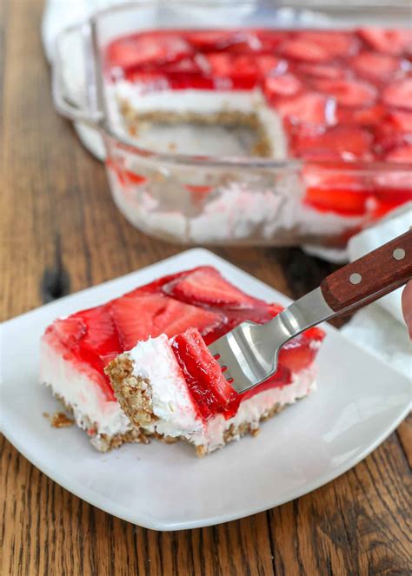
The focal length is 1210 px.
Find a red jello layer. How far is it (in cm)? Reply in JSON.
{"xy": [173, 321], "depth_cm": 43.8}
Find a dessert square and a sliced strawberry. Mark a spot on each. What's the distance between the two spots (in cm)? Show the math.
Dessert square: at (168, 365), depth ≈ 39.4 cm
Sliced strawberry: at (157, 317), depth ≈ 43.9 cm
Gap in the image plane ≈ 1.5 cm
Depth gap = 43.9 − 39.4 = 4.5 cm
Distance = √(gap in the image plane² + depth gap²) = √(1.5² + 4.5²) = 4.7 cm
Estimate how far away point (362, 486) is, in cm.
43.7
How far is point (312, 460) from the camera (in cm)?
42.7
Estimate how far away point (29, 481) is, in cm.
42.6
